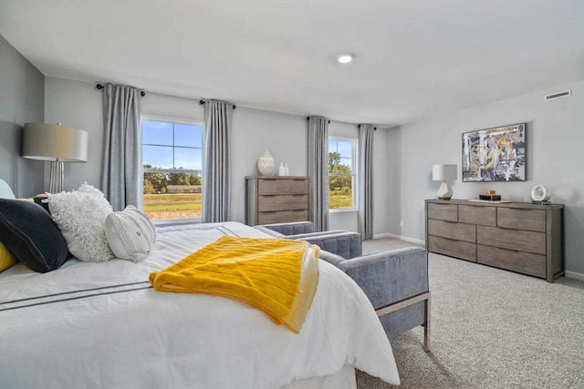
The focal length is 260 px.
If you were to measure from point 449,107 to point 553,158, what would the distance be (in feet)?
4.97

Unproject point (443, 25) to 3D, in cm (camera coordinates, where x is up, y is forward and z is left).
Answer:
(134, 207, -120)

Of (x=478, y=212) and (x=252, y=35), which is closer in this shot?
(x=252, y=35)

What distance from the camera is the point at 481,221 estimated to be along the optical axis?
3.70 metres

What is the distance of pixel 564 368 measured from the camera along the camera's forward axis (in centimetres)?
162

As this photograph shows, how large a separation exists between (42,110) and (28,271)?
2.78m

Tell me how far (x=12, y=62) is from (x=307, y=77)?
9.25 feet

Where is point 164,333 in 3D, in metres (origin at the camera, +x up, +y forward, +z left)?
(-0.49, 0.91, 0.44)

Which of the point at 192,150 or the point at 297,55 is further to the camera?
the point at 192,150

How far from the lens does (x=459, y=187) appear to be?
4477 millimetres

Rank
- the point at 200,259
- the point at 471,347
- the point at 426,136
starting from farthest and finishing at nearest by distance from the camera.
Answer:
the point at 426,136
the point at 471,347
the point at 200,259

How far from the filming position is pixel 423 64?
2.75m

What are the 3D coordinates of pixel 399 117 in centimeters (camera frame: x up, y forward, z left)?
(143, 483, -197)

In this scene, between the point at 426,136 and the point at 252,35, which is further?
the point at 426,136

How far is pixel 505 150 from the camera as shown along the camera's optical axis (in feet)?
12.6

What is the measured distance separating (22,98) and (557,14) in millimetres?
4652

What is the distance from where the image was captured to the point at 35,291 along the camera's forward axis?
39.9 inches

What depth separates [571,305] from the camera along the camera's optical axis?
2.45 m

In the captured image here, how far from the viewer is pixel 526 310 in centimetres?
236

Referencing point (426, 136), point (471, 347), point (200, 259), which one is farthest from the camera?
point (426, 136)

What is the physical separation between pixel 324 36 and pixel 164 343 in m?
2.41

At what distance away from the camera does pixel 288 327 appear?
1020mm

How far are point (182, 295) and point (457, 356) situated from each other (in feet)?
5.89
